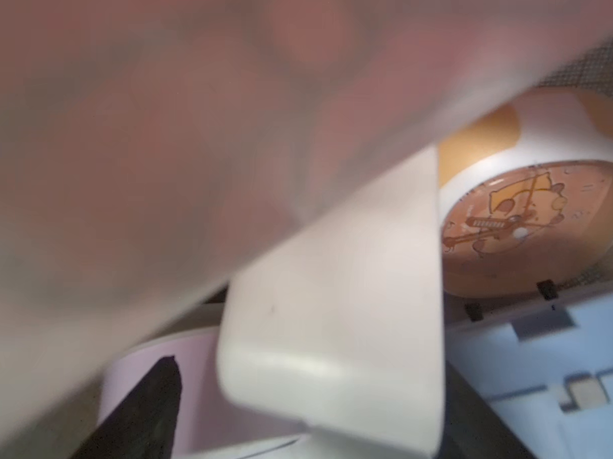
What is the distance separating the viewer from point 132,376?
128 mm

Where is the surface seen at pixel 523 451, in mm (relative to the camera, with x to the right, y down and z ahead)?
(40, 38, 69)

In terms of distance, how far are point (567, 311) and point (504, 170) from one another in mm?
52

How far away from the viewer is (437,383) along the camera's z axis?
7.1 centimetres

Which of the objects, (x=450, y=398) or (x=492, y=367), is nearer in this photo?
(x=450, y=398)

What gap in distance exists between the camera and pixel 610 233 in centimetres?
15.9

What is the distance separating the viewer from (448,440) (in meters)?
0.086

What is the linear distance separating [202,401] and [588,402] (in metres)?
0.115

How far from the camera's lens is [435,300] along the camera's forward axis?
0.074 m

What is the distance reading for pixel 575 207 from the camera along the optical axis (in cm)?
15.0

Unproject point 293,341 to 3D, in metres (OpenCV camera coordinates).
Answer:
(-0.003, 0.022, 0.074)

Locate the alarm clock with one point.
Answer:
(540, 214)

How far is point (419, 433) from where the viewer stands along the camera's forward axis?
72 millimetres

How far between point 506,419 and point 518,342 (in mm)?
20

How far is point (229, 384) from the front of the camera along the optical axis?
77 mm
